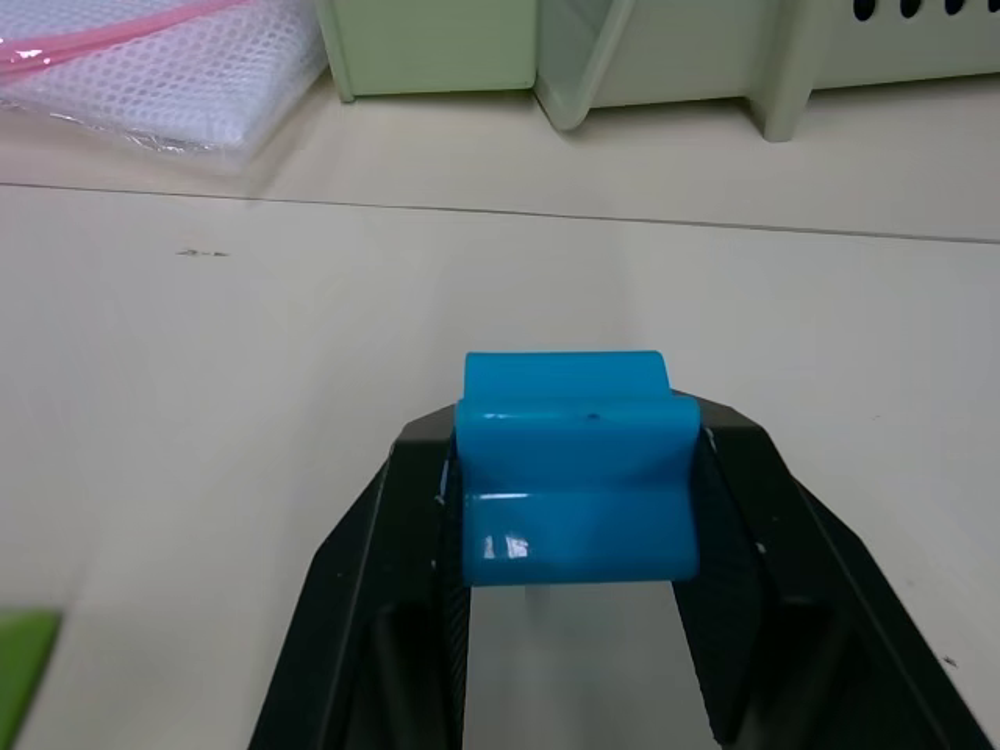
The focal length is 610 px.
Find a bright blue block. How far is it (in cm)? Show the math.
Location: (577, 486)
Edge pixels: (462, 469), (691, 467)
Size in the image = √((691 − 462)² + (469 − 467)²) = 229 px
Physical size ≈ 2.9 cm
Distance from the camera = focal length × physical size / size in the image = 610 × 2.9 / 229 = 7.7 cm
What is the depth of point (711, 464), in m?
0.070
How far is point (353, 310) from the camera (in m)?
0.159
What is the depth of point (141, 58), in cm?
20.7
